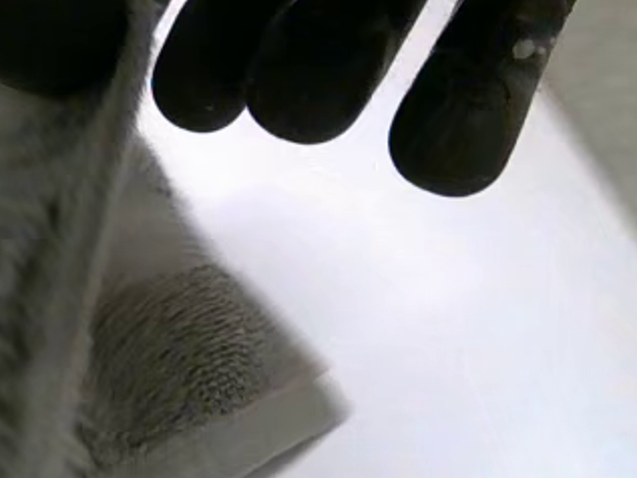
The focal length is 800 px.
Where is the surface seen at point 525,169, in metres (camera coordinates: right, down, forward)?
(0.156, -0.054, 0.632)

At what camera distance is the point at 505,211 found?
1.911 ft

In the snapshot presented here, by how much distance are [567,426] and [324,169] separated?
8.37 inches

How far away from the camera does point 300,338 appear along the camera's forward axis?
0.40m

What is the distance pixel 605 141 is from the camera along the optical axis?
693 millimetres

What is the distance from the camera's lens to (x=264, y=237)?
1.374 ft

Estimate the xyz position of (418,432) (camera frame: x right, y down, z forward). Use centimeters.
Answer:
(5.0, 9.8, 41.9)

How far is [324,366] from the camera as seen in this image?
0.40m

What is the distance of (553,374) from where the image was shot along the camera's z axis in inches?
20.54

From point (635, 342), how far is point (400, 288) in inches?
9.11

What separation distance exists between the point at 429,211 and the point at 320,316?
142 millimetres

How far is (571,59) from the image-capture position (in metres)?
0.69

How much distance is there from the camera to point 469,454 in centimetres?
43.5

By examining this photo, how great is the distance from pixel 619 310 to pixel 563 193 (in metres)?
0.10

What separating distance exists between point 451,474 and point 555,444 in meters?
0.10

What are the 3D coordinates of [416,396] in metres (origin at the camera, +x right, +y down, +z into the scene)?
(0.050, 0.082, 0.431)

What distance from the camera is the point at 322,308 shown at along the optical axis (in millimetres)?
419
